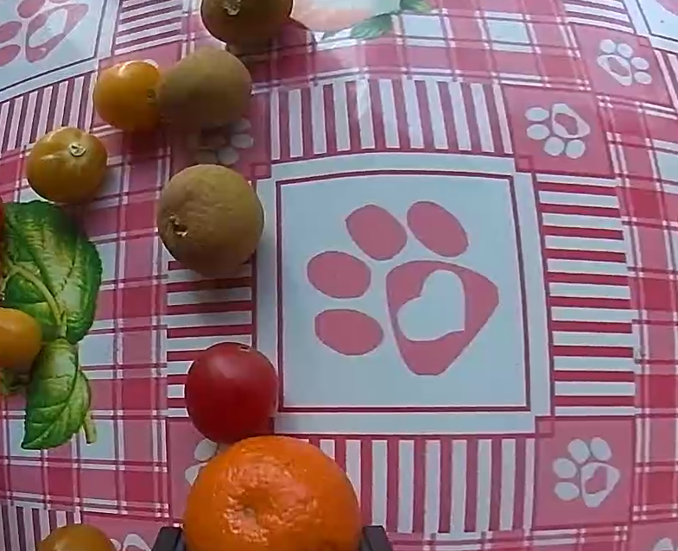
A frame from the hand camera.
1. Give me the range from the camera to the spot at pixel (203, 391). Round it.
It's about 12 centimetres away.
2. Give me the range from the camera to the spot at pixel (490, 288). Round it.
It's about 13 centimetres away.
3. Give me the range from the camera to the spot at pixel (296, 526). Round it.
It's about 9 centimetres away.
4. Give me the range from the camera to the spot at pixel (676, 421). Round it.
It's about 12 centimetres away.
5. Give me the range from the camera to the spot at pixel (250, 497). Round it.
It's about 10 centimetres away.
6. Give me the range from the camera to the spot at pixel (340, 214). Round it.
It's about 14 centimetres away.
